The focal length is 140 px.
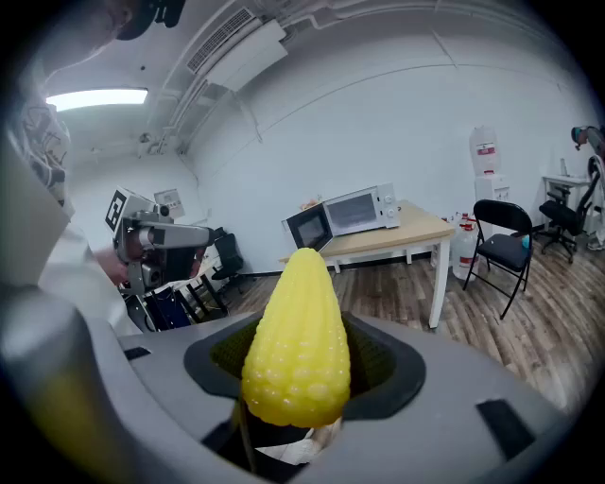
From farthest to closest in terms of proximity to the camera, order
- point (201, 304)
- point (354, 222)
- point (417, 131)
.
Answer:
point (201, 304)
point (417, 131)
point (354, 222)

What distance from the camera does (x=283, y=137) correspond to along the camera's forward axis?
5.012 ft

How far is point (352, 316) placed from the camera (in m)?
0.09

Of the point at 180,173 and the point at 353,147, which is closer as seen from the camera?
the point at 353,147

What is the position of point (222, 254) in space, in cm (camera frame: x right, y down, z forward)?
(-155.3, 24.0, 251.9)

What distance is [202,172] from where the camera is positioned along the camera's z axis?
222.8 cm

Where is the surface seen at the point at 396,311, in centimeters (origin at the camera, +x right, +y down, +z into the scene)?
(77.3, 57.7, 99.6)

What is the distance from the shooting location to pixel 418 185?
3.910 feet

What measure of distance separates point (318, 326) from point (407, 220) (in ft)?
3.06

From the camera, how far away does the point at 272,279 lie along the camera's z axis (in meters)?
2.39

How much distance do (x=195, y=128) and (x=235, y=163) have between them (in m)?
1.18

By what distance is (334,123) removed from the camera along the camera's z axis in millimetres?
1272

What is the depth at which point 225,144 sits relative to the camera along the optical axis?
184.2 centimetres

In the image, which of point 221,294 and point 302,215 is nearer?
point 302,215

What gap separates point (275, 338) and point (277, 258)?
223.9 centimetres

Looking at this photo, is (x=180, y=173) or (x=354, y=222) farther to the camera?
(x=180, y=173)

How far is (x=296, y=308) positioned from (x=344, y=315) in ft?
0.12

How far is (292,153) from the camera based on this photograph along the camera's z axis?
1.56m

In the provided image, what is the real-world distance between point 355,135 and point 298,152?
0.68m

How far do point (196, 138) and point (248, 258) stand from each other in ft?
8.47

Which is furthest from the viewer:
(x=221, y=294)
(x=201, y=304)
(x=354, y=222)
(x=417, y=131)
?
(x=221, y=294)

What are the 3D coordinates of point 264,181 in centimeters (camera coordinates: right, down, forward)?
(-54.2, -83.3, 184.4)

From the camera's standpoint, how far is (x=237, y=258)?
96.23 inches
